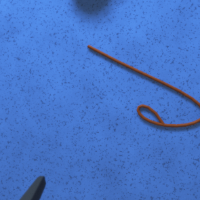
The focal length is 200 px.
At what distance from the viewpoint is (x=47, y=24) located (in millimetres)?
385

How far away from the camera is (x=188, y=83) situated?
33.0 centimetres

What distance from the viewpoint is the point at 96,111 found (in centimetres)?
36.1

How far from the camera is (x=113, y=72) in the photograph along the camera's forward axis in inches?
14.07

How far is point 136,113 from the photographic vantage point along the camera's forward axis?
347 millimetres

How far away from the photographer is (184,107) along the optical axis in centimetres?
33.0

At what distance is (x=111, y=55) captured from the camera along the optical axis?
1.178 ft

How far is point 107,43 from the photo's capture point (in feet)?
1.186

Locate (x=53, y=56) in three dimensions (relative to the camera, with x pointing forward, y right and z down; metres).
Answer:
(0.381, -0.082, -0.080)

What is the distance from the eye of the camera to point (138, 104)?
0.346m
